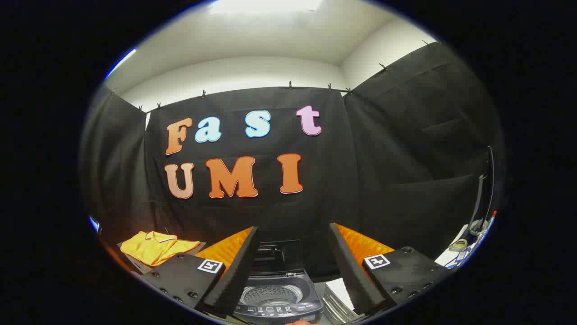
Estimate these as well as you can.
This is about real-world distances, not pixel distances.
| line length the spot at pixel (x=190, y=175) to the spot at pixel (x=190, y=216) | 0.413m |
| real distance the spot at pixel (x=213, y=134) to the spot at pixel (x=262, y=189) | 0.651m |
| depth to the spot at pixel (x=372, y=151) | 0.998m |
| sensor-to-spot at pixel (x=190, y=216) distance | 0.976m |
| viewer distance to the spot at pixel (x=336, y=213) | 1.056m |
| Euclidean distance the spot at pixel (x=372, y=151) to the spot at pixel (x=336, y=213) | 0.610m |
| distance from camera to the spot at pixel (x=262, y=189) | 1.020m |
